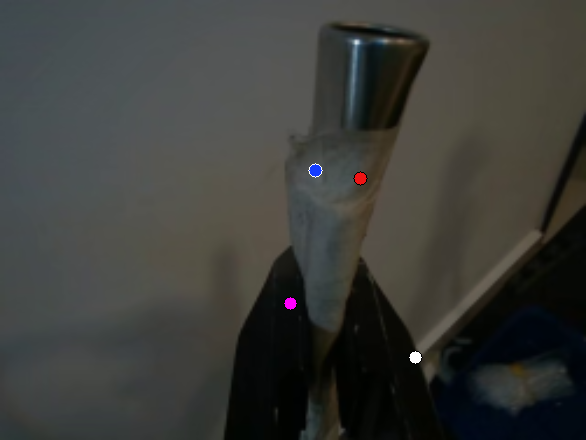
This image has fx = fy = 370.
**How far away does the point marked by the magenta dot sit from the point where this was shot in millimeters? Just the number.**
72

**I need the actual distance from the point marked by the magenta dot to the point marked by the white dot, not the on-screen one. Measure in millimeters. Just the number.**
25

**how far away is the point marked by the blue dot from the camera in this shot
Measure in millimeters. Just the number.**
63

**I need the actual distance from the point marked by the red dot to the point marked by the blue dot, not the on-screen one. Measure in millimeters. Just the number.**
8

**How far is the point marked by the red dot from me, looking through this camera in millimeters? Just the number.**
62

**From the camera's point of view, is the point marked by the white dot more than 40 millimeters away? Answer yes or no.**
yes

